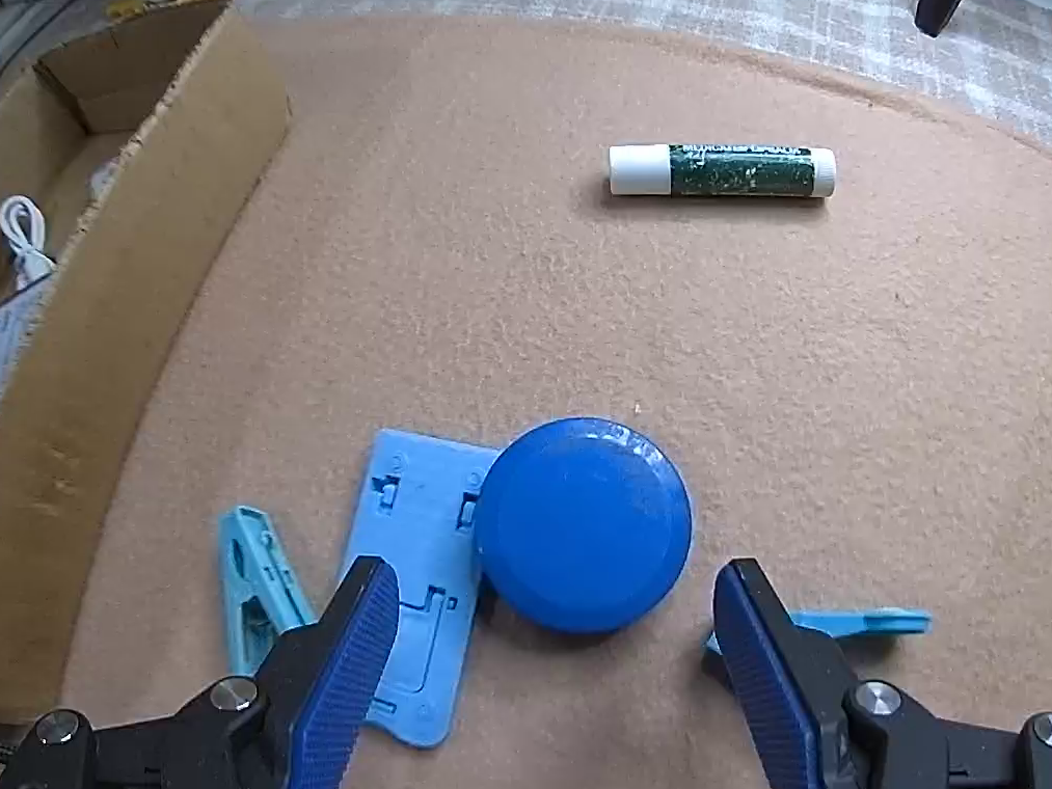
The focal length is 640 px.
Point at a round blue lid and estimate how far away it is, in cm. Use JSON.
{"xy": [582, 515], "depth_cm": 14.2}
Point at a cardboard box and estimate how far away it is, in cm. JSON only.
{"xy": [178, 92], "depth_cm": 15.8}
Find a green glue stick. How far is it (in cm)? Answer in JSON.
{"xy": [640, 168], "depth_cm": 18.2}
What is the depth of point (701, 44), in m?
0.22
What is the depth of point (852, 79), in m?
0.21
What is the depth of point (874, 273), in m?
0.17
